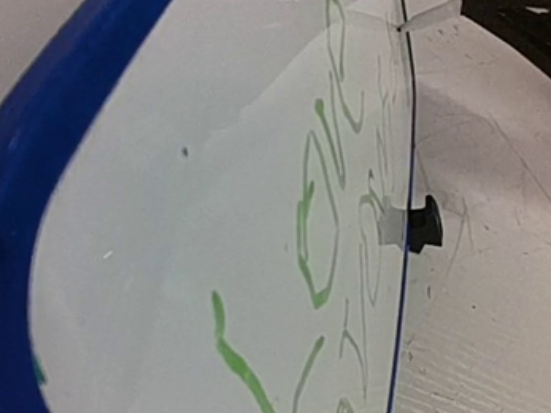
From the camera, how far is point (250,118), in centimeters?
Point (250,118) sits 7.4 centimetres from the camera.
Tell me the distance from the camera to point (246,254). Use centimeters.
The distance between the camera and point (246,254) comes out to 7.1 centimetres.
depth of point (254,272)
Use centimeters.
The camera sees point (254,272) at a depth of 7.3 centimetres.
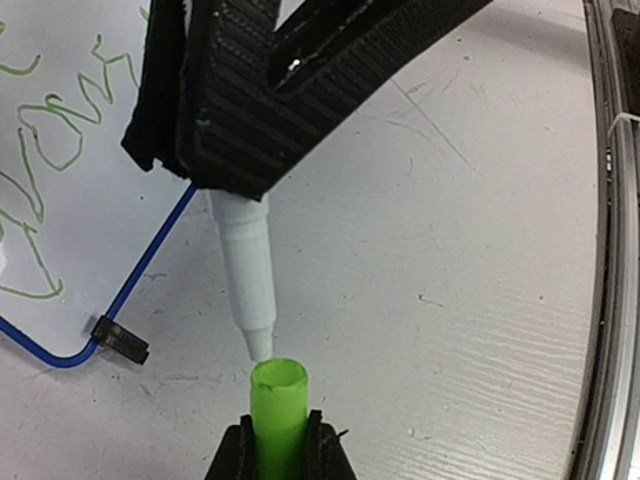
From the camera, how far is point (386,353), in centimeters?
Point (386,353) sits 26.2 centimetres from the camera.
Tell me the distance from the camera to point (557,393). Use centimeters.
The distance between the camera and point (557,393) comes out to 24.3 centimetres.
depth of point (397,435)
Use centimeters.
The camera sees point (397,435) at a depth of 23.7 centimetres.
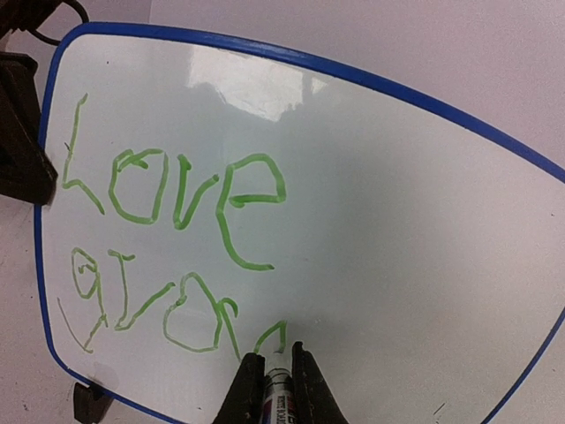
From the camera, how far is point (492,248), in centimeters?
Point (492,248) sits 13.0 centimetres from the camera.
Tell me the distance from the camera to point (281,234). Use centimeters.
The distance between the camera and point (281,234) comes out to 12.7 centimetres.
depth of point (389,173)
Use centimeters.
The camera sees point (389,173) at a depth of 11.9 centimetres.
